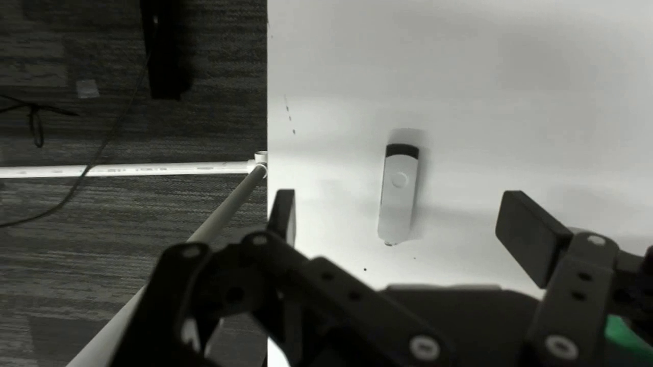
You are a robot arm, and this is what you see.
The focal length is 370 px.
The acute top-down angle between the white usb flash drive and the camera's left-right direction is 87 deg.
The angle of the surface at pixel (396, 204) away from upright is 87 deg.
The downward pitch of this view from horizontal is 75 deg.
